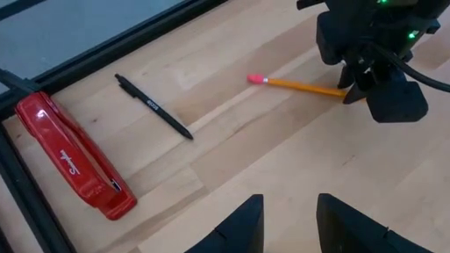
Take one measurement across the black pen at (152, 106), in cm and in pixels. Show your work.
Real size ~ 14.4 cm
Endpoints: (115, 76), (192, 139)
Size in the image = sqrt((192 - 115)**2 + (139 - 76)**2) = 99 px
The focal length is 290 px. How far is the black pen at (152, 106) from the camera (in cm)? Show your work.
Depth = focal length * real size / size in the image = 290 * 14.4 / 99 = 42.2 cm
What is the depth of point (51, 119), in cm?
32.6
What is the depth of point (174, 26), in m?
0.430
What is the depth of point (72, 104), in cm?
38.7
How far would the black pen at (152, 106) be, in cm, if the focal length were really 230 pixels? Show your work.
Depth = focal length * real size / size in the image = 230 * 14.4 / 99 = 33.5 cm
